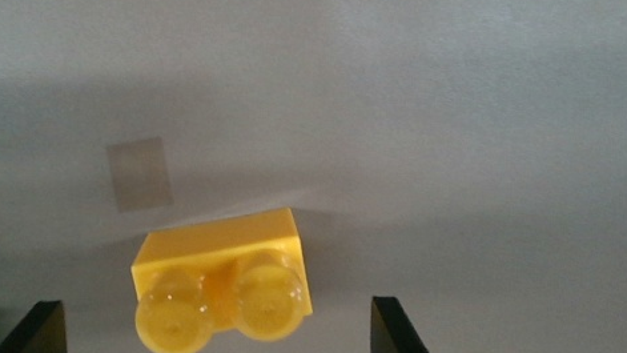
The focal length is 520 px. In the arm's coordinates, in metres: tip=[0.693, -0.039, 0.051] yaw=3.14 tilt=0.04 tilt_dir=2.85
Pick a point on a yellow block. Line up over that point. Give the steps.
Yellow block: pixel (212, 277)
Where the gripper would land: (222, 273)
Gap right in the image ≈ -0.004 m
Gap up in the image ≈ -0.001 m
Image right, in the arm's axes = (cos(yaw), sin(yaw)) = (cos(3.14), sin(3.14)) = (-1.000, 0.002)
Image up, in the arm's axes = (-sin(yaw), cos(yaw)) = (-0.002, -1.000)
Move = gap right × image right + gap up × image up = -0.004 × (-1.000, 0.002) + (-0.001) × (-0.002, -1.000) = (0.004, 0.001) m
Goal = tip + move = (0.693, -0.039) + (0.004, 0.001) = (0.697, -0.038) m
Distance to move = √(0.004² + 0.001²) = 0.004 m
Lined up already (within 0.02 m)? 0.004 < 0.02, so yes
